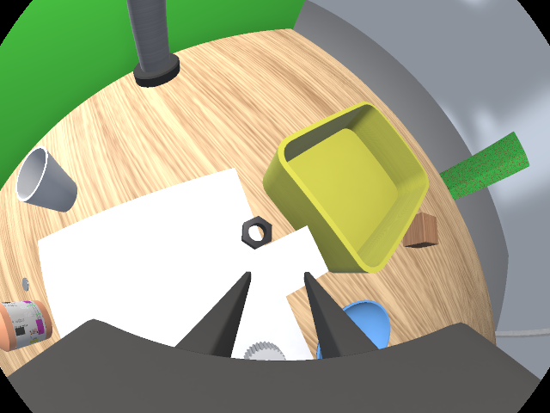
If I'm looking through this camera, how far away is the gear at x=264, y=352? Answer in m. Leave out the unit.
Answer:
0.17
Tell me whether the gear at x=264, y=352 is left or right of the end effector.
Answer:
left
Up or down from the gripper's aim in the wrist cam: how far to the cup at x=59, y=182? Answer in m.
Answer:
up by 0.07
Work out how far the gripper fingertips are from the nut at x=265, y=229. Answer in m. Leave out the unit.
Answer:
0.10
How much do the fingers need to go left or right to get in line with the cup at x=59, y=182? Answer in m.
Answer:
left by 0.26
